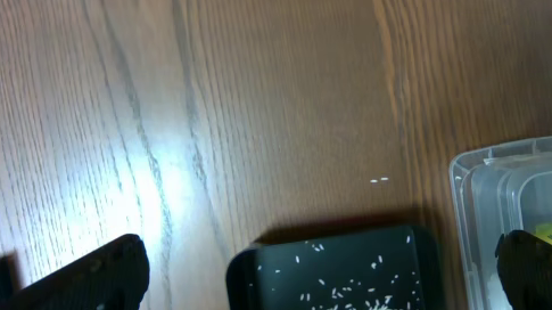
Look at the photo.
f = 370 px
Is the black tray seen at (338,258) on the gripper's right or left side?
right
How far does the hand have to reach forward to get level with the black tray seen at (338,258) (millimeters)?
195 millimeters or so.
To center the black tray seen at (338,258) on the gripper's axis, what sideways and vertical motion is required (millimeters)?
Go 19 millimeters to the right and 207 millimeters down.
